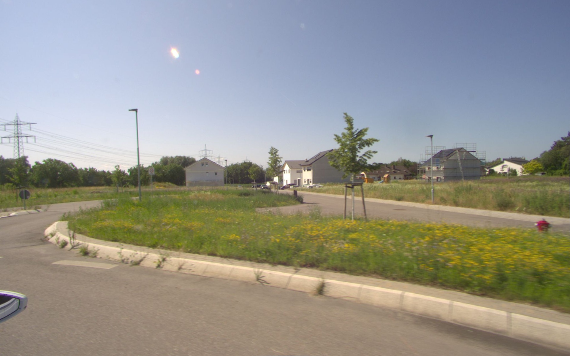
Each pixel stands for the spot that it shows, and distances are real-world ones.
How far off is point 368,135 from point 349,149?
3.28 ft

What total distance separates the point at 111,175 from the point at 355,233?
44349mm

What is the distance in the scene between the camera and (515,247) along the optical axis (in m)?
4.99

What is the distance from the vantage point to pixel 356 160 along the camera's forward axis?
11492 mm

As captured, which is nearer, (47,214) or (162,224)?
(162,224)

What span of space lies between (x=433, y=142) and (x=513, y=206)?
7.00 metres

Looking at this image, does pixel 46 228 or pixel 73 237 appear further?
pixel 46 228

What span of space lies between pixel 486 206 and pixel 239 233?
57.7 ft

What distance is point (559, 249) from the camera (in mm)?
4614

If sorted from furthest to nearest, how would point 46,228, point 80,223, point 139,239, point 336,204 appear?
1. point 336,204
2. point 46,228
3. point 80,223
4. point 139,239

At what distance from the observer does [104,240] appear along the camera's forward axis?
22.7 ft

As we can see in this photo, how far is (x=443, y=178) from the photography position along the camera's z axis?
73.3 meters

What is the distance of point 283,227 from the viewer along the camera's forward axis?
7.43 metres

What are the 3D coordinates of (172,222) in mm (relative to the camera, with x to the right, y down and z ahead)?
(-3086, 1037, 7940)

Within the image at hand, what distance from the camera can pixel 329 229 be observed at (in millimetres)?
6364

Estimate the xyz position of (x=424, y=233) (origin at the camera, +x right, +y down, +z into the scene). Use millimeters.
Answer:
(2994, 1031, 6246)

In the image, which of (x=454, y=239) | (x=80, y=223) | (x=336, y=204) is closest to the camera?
(x=454, y=239)

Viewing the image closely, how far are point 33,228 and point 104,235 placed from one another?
5.20m

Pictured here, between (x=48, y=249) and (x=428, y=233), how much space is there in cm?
829

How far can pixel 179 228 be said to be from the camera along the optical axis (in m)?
7.06

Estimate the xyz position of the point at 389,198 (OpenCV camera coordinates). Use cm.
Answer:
(998, 142, 2807)

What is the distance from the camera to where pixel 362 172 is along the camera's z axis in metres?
11.3

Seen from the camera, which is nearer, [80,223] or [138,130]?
[80,223]
